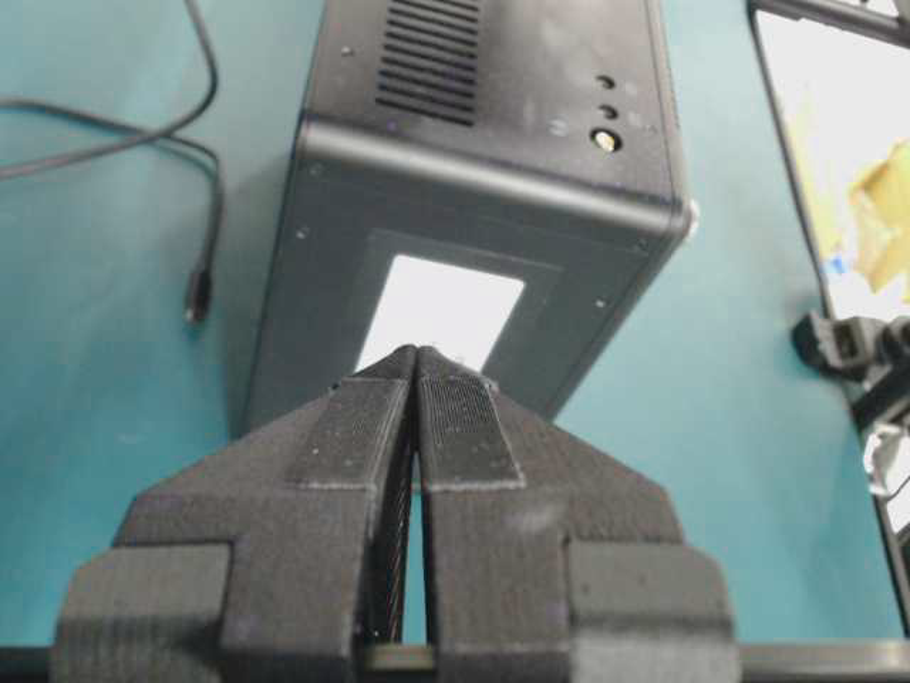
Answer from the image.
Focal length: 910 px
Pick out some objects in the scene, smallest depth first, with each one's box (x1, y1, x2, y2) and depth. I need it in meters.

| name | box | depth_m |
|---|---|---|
| black metal box | [247, 0, 692, 427] | 0.262 |
| black cable | [0, 0, 225, 323] | 0.435 |
| black clamp | [792, 312, 910, 431] | 0.515 |
| yellow plastic bag | [850, 141, 910, 292] | 1.651 |

